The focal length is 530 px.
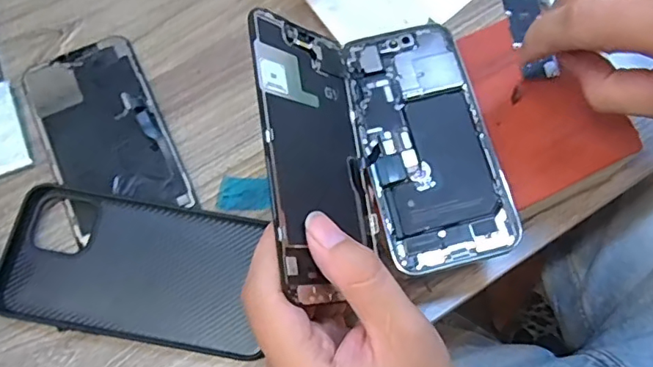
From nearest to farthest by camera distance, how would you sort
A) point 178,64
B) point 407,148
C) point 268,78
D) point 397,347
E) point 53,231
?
point 397,347 → point 268,78 → point 407,148 → point 53,231 → point 178,64

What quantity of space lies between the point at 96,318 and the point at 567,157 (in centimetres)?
28.8

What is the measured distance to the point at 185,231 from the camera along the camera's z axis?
1.103ft

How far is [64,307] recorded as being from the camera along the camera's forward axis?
0.320 metres

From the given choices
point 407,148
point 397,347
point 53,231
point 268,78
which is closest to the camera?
point 397,347

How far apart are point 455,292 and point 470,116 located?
0.345ft

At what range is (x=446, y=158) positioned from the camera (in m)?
0.295

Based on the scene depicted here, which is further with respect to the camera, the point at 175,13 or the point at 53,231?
the point at 175,13

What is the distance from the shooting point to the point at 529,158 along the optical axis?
0.302 meters

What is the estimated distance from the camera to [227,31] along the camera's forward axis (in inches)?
15.68

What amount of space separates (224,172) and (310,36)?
0.111 m

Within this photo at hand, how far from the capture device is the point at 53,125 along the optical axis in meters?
0.375

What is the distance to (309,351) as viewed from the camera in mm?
221

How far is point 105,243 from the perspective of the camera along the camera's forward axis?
0.338 metres

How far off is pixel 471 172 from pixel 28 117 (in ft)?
0.955

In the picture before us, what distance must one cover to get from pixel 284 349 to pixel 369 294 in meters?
0.043

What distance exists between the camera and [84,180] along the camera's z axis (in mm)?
356

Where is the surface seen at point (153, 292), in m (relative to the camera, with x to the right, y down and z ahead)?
(-0.101, 0.065, 0.323)

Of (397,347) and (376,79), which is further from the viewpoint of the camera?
(376,79)

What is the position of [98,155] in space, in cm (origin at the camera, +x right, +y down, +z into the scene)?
(-14.6, -1.7, 36.4)

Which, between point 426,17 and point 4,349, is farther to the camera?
point 426,17

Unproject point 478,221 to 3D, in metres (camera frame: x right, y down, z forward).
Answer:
(0.082, 0.020, 0.282)

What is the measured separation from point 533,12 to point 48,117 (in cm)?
32.4
